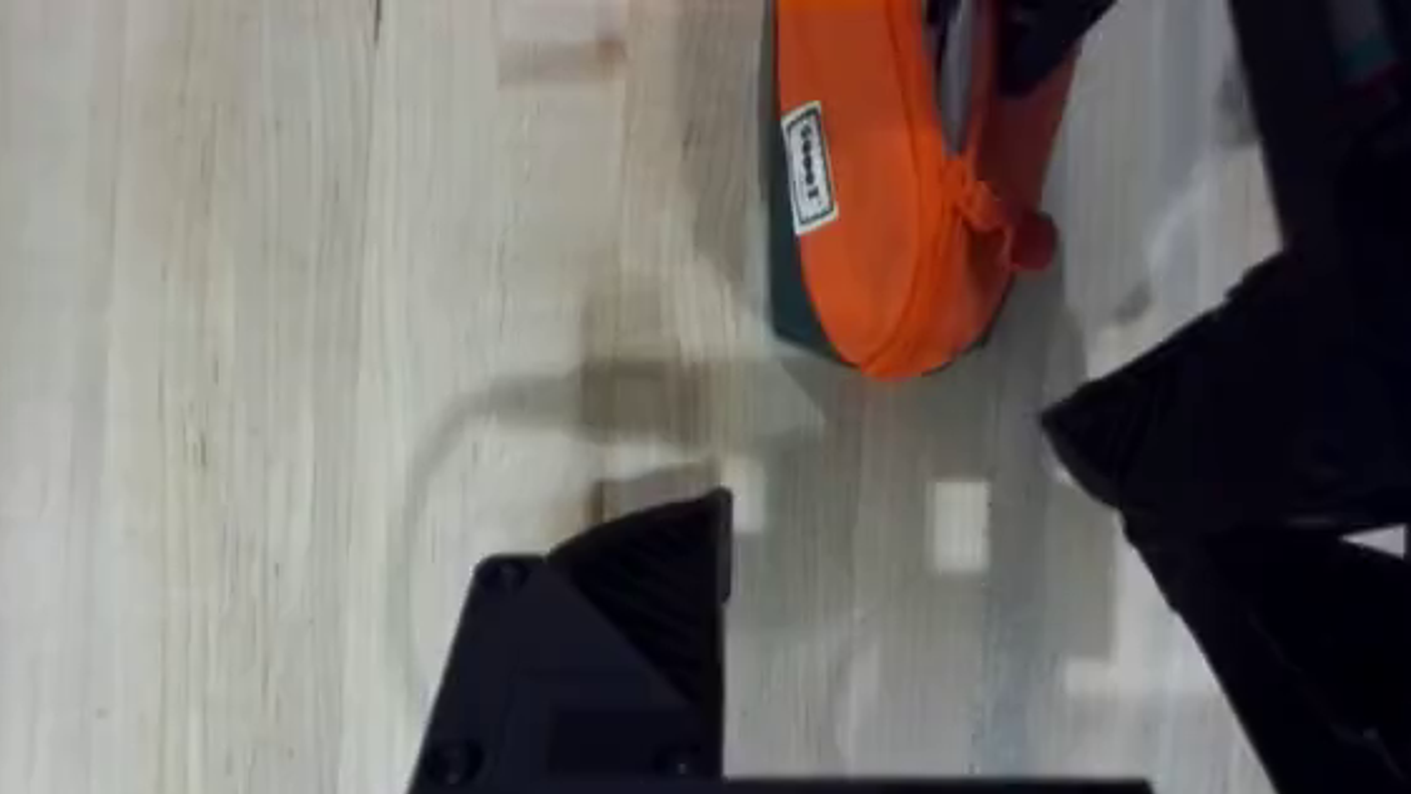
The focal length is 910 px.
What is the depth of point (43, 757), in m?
0.33
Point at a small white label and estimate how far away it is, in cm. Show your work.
Location: (804, 121)
Endpoints: (799, 109), (817, 226)
Span in pixels = sqrt((817 - 799)^2 + (226 - 109)^2) = 118 px
True span: about 3.6 cm
Depth = focal length * true span / span in pixels = 910 * 3.6 / 118 = 27.8 cm
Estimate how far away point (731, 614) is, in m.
0.33
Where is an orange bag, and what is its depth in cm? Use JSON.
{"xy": [917, 224], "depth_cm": 24.2}
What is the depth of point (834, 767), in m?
0.33
